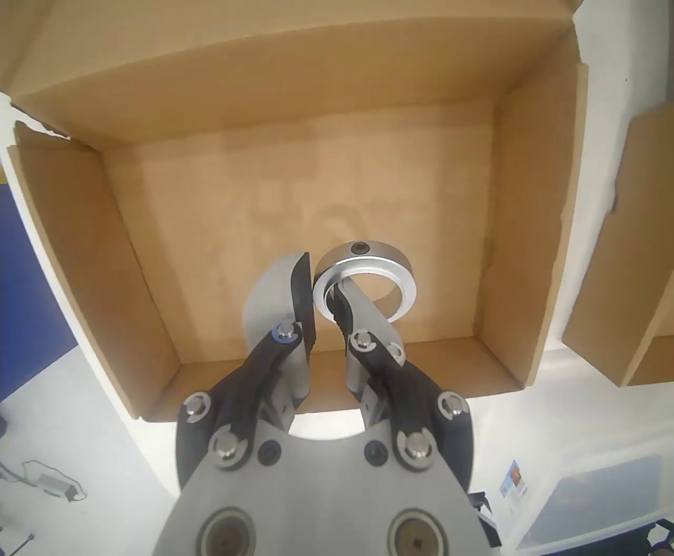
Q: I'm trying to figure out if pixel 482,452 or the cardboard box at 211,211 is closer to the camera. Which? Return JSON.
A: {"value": "cardboard box at 211,211"}
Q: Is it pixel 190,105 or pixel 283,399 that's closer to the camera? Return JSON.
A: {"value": "pixel 283,399"}
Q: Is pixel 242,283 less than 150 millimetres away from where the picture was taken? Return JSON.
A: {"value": false}
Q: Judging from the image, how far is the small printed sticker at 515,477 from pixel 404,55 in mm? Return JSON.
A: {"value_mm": 363}
